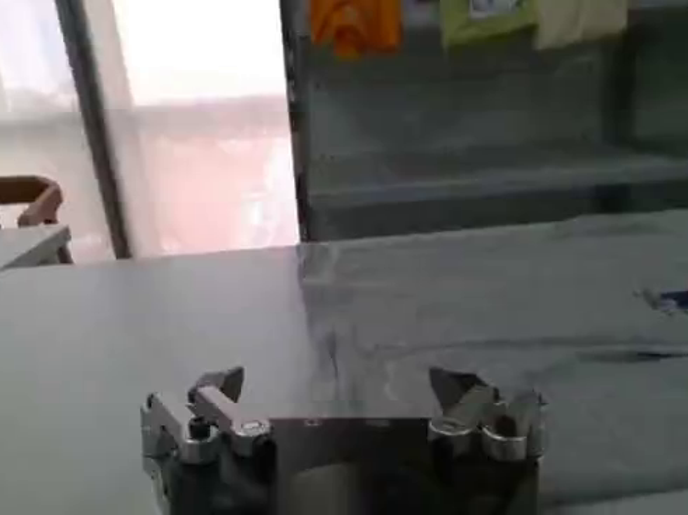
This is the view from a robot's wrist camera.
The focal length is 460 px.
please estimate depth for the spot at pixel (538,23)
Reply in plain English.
Along the camera's viewing axis, the spot at pixel (538,23) is 0.961 m out.

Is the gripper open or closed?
wide open

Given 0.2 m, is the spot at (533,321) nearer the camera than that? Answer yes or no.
No

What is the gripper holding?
nothing

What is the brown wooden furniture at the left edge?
chair

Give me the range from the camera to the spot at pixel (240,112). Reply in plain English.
The scene depth at the spot at pixel (240,112) is 1.538 m.

